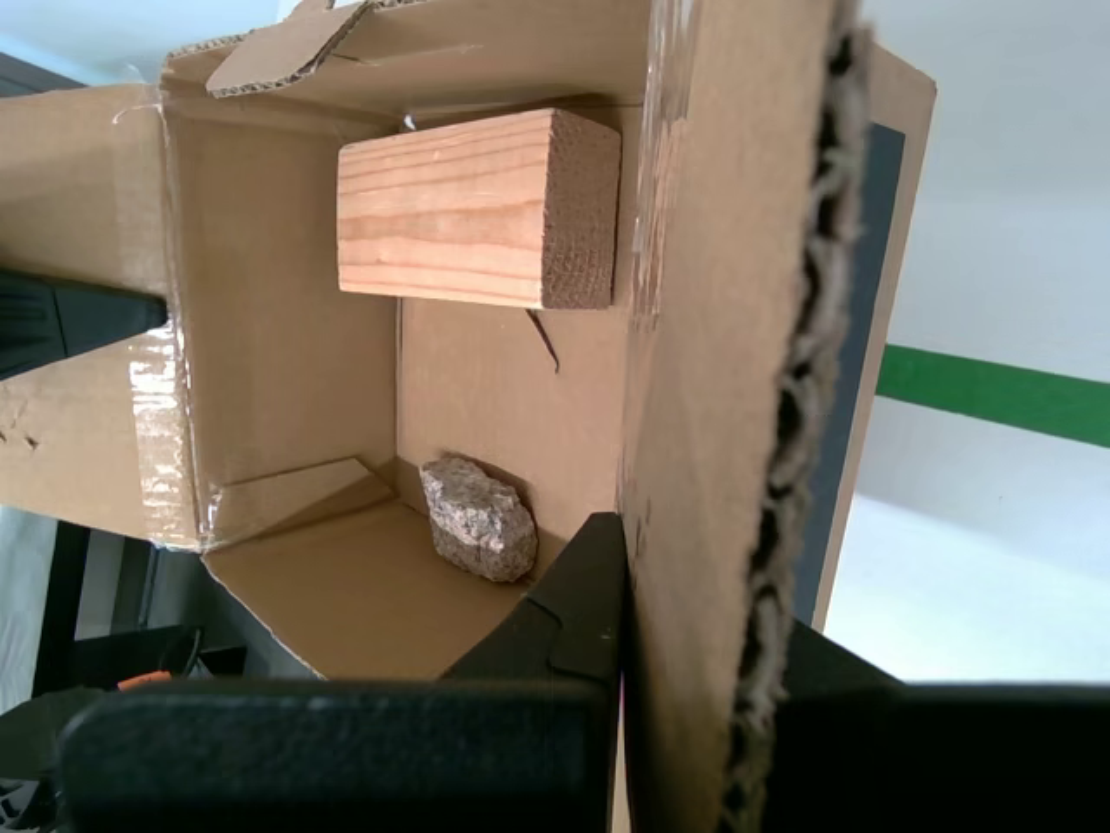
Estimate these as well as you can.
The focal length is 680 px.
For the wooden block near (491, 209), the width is 5.7 cm.
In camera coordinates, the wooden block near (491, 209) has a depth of 21.8 cm.
